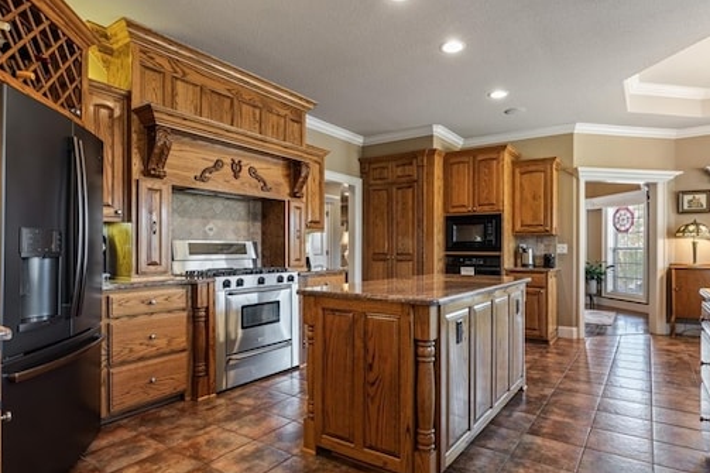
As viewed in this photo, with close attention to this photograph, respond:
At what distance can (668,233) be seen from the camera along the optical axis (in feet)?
17.8

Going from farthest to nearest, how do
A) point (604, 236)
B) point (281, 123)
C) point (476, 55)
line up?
point (604, 236)
point (281, 123)
point (476, 55)

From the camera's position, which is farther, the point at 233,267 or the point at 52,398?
the point at 233,267

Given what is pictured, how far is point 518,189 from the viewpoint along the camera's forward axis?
5.39 m

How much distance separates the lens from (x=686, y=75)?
454 centimetres

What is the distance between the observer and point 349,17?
9.70 feet

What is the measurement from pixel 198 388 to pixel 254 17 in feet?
8.62

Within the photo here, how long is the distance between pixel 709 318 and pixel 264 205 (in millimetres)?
3690

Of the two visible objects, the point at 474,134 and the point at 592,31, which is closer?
the point at 592,31

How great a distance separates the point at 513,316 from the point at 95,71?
11.7 ft

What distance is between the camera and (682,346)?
186 inches

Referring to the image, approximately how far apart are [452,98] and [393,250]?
6.74 ft

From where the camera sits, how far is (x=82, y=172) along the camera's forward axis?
220cm

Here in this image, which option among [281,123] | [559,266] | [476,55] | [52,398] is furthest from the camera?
[559,266]

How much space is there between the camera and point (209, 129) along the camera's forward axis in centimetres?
345

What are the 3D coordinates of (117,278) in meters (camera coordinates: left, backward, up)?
(1.70, -3.18, -0.31)

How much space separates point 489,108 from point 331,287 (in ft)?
10.9

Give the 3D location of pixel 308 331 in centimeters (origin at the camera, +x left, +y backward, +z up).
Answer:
(25, -235, -52)

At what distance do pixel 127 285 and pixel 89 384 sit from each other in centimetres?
66

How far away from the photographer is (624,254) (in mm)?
7732

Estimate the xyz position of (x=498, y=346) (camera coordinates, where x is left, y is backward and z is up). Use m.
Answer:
(-0.92, -2.72, -0.71)

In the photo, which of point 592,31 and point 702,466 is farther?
point 592,31

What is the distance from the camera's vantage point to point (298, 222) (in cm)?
448
